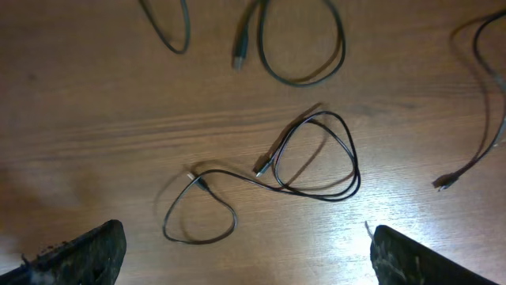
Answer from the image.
> Robot, is the plug @ (201, 183) under 10 cm from your finger tips? Answer yes or no.
no
